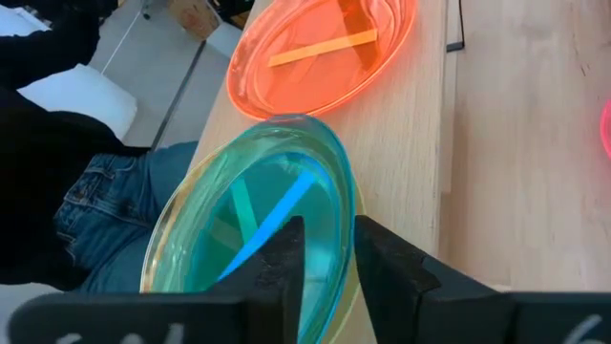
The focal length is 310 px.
Q1. In 3D, how far are the fingertips from the orange plate at [287, 79] in mm?
A1. around 164 millimetres

